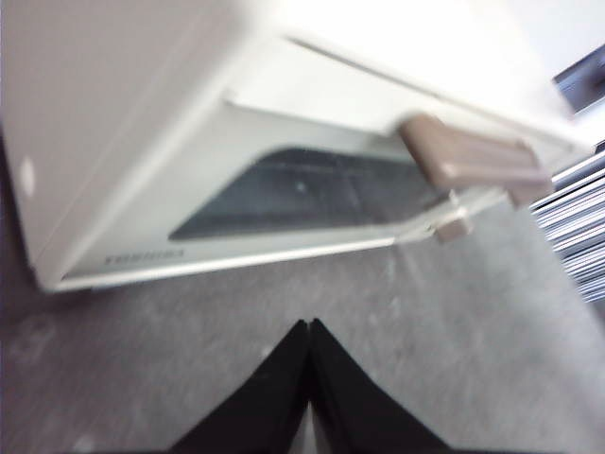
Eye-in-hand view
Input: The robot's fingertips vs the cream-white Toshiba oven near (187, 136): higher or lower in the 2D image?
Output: The robot's fingertips are lower in the 2D image.
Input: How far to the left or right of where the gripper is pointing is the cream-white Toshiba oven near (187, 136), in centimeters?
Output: In the left-right direction, the cream-white Toshiba oven is displaced from the claw by 3.6 cm to the left.
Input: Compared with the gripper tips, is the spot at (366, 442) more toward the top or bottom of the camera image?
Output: The spot at (366, 442) is nearer the bottom of the camera image than the gripper tips.
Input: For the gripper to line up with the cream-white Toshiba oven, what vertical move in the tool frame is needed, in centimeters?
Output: The vertical component of the cream-white Toshiba oven's offset from the gripper axis, in the wrist image, is 5.2 cm up.
